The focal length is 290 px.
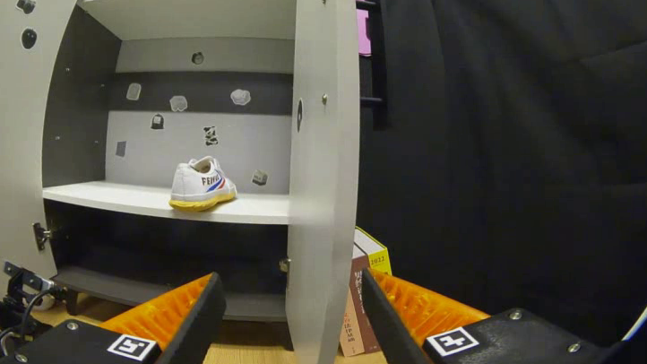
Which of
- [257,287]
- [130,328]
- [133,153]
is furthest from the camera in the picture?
[133,153]

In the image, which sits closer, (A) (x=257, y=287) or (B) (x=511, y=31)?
(A) (x=257, y=287)

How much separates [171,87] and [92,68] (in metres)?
0.224

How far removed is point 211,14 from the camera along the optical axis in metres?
0.496

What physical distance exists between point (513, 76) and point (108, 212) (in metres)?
1.278

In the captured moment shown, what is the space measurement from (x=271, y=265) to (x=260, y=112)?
429mm

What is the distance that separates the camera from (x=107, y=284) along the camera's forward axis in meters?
0.402

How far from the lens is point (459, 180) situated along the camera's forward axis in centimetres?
94.5

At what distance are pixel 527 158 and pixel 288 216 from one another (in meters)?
0.724

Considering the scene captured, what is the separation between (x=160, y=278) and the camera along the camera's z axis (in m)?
0.493

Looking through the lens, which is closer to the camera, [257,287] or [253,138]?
[257,287]

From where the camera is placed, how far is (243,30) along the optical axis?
597 mm

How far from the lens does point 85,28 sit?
37.7 cm

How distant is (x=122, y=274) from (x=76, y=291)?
0.120m

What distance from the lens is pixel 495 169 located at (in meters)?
0.809

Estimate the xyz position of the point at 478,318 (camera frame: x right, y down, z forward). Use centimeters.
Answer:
(6.4, 6.5, 9.1)

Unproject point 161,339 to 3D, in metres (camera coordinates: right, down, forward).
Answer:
(-0.058, 0.074, 0.083)

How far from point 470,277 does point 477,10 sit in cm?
108.4

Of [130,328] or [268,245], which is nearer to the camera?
[130,328]

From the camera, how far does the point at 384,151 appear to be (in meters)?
0.914

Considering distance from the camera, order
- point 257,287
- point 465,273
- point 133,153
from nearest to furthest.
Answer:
point 257,287
point 133,153
point 465,273

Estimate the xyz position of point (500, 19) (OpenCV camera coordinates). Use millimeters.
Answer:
(644, -587, 695)

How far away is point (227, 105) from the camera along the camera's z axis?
66.0cm
